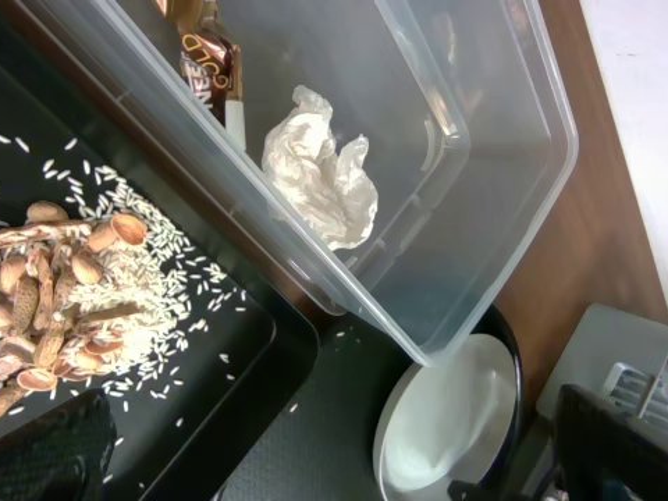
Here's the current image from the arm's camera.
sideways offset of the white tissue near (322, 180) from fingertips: left 0.8 cm
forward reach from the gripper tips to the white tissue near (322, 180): 17.4 cm
